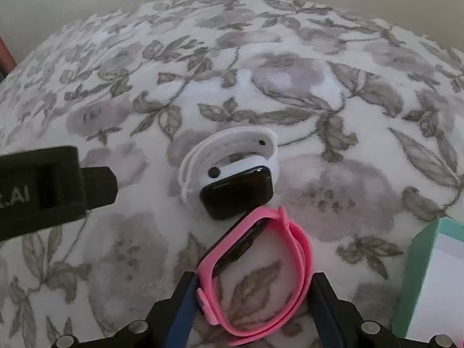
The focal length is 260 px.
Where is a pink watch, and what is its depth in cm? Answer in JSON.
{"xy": [236, 242], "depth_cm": 11.7}
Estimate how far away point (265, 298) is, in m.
0.121
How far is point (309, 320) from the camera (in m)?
0.114
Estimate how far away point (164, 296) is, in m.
0.125
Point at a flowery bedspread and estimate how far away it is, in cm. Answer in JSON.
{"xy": [397, 133], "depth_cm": 15.4}
